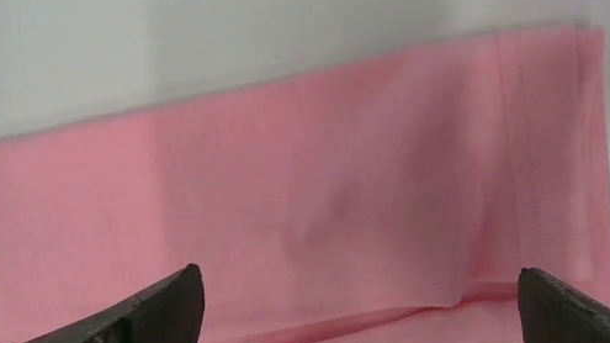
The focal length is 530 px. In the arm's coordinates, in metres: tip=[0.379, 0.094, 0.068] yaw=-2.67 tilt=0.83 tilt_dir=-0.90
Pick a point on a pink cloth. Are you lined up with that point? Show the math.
Pink cloth: at (360, 186)
Going straight down, the gripper lands at: (392, 253)
Offset right in the picture ≈ -0.012 m
Offset up in the picture ≈ 0.025 m
Picture right, in the arm's axes = (cos(yaw), sin(yaw)) = (cos(-2.67), sin(-2.67)) = (-0.891, -0.454)
Picture up, in the arm's axes = (-sin(yaw), cos(yaw)) = (0.454, -0.891)
Move = offset right × picture right + offset up × picture up = -0.012 × (-0.891, -0.454) + 0.025 × (0.454, -0.891) = (0.022, -0.017) m
Goal = tip + move = (0.379, 0.094) + (0.022, -0.017) = (0.401, 0.077) m
Length of the move = √(0.022² + (-0.017)²) = 0.028 m
Lined up (within 0.02 m)? 0.028 ≥ 0.02, so no
